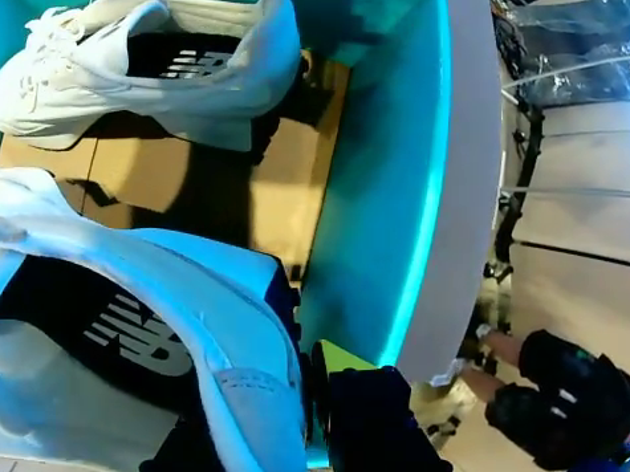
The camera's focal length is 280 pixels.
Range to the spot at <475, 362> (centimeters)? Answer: 143.6 cm
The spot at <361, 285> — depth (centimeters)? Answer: 15.0 cm
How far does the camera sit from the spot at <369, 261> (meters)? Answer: 0.148 m
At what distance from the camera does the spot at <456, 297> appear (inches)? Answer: 12.3 in
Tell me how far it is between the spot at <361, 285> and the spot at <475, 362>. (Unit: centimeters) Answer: 180.4 cm
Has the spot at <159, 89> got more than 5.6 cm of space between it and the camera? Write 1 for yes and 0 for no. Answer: 1
